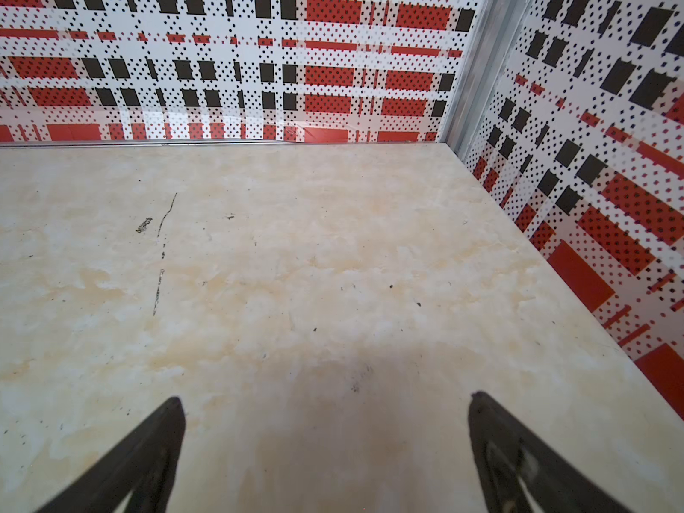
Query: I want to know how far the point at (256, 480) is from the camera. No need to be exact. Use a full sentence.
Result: In camera coordinates, the point at (256, 480) has a depth of 153 millimetres.
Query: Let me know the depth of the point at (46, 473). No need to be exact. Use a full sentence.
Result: The point at (46, 473) appears at a camera distance of 140 millimetres.
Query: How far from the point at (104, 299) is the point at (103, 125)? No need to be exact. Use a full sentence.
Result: Measured point to point, the point at (103, 125) and the point at (104, 299) are 319 millimetres apart.
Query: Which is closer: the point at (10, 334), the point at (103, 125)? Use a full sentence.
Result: Of the two, the point at (10, 334) and the point at (103, 125), the one nearest the camera is the point at (10, 334).
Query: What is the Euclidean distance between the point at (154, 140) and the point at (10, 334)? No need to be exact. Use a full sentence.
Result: The distance of the point at (154, 140) from the point at (10, 334) is about 312 millimetres.
